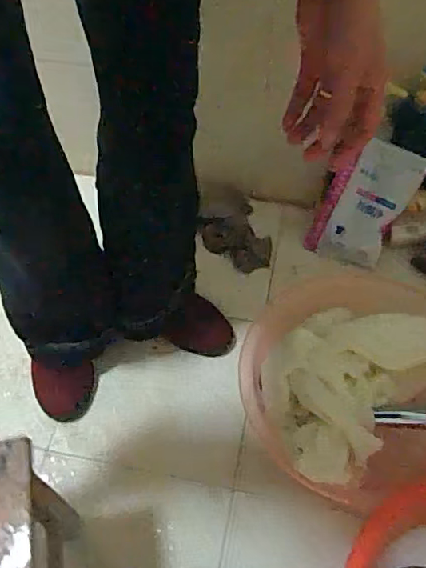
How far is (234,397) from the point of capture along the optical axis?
2.859 ft

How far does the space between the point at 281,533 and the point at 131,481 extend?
9.57 inches

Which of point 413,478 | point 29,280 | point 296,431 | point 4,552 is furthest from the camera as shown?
point 29,280

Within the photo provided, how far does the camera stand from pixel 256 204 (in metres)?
1.074

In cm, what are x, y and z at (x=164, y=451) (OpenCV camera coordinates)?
(-7.9, 27.2, 82.8)

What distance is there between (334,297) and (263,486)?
1.264 ft

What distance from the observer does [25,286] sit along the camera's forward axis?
850 millimetres

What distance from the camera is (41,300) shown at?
0.864 metres

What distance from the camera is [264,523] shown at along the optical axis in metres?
0.759

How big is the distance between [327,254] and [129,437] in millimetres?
506

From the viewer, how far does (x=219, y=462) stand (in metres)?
0.818

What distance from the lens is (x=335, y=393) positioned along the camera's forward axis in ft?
2.308

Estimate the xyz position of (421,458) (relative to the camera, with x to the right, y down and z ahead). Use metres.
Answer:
(0.326, 0.273, 0.788)

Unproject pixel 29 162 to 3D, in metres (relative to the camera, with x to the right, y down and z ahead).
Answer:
(-0.294, -0.193, 0.846)

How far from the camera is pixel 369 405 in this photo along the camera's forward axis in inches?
28.63

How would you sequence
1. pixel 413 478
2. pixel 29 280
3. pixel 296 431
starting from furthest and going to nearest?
1. pixel 29 280
2. pixel 413 478
3. pixel 296 431

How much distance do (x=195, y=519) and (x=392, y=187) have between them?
669 mm

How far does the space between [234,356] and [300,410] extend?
0.717 ft

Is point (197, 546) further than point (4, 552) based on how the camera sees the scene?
Yes

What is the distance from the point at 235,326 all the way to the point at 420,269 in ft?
1.269

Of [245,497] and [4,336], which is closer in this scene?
[245,497]

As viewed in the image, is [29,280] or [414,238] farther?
[414,238]

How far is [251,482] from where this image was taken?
0.797 m
